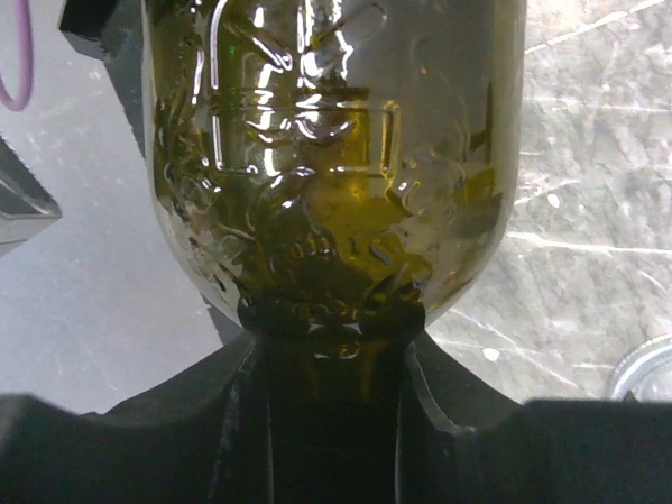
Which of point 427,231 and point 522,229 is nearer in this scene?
point 427,231

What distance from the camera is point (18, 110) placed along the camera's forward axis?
0.380 meters

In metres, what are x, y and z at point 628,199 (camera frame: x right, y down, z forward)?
(0.164, -0.030, 0.265)

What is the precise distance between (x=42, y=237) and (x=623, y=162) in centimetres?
42.9

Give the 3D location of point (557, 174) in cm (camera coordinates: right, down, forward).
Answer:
(12.7, -4.4, 27.4)

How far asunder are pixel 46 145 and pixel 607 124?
15.35 inches

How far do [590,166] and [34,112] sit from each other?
39.1 cm

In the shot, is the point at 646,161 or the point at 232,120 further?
the point at 646,161

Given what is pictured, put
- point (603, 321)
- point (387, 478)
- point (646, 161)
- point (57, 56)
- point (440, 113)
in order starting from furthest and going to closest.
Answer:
point (57, 56) > point (603, 321) > point (646, 161) > point (387, 478) > point (440, 113)

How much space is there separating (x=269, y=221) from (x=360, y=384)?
0.134 ft

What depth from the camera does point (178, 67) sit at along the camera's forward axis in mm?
97

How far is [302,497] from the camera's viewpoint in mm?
112

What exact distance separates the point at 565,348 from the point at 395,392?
233 millimetres

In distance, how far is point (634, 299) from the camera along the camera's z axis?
0.278m

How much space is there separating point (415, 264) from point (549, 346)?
0.795ft

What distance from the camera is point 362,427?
10.9 cm

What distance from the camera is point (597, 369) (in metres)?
0.296

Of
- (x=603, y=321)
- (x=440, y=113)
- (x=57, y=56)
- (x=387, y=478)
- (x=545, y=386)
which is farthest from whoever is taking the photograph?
(x=57, y=56)

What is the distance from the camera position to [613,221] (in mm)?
270

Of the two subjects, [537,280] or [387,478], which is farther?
[537,280]

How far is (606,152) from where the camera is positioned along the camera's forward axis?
0.860 ft

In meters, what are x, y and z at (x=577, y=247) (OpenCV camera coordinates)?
(0.143, -0.003, 0.280)

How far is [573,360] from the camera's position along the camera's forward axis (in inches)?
11.77
